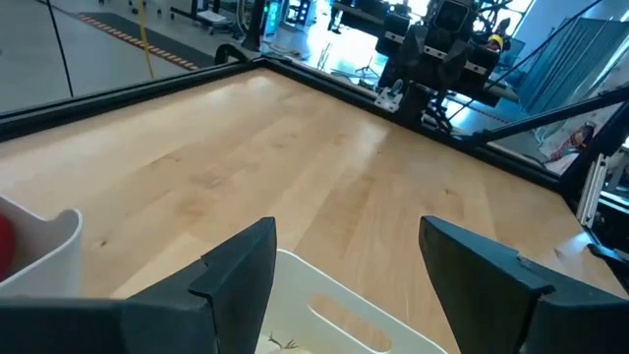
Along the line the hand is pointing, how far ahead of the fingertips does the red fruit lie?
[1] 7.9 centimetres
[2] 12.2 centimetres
1
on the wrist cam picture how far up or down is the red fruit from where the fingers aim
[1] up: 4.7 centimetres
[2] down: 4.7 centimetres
2
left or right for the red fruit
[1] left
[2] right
1
